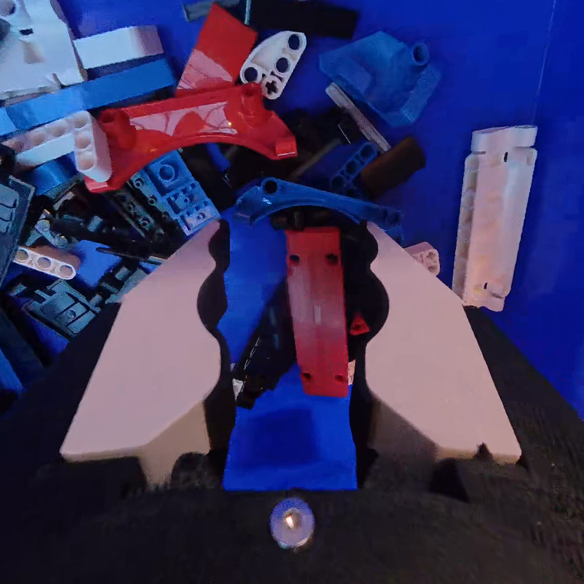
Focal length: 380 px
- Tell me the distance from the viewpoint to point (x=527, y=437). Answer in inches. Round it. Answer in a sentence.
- Point (x=527, y=437) sits 3 in from the camera.
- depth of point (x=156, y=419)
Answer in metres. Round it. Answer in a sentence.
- Looking through the camera, point (x=156, y=419) is about 0.07 m away.
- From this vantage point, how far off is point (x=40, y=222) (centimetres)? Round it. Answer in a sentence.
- The depth of point (x=40, y=222) is 14 cm.
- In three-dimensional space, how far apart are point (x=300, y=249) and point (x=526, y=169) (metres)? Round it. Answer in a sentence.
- Measured in 3D, the distance from point (x=300, y=249) to point (x=526, y=169) is 0.10 m.
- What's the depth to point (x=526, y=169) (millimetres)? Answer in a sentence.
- Point (x=526, y=169) sits 153 mm from the camera.
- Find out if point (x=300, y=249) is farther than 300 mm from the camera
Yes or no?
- no
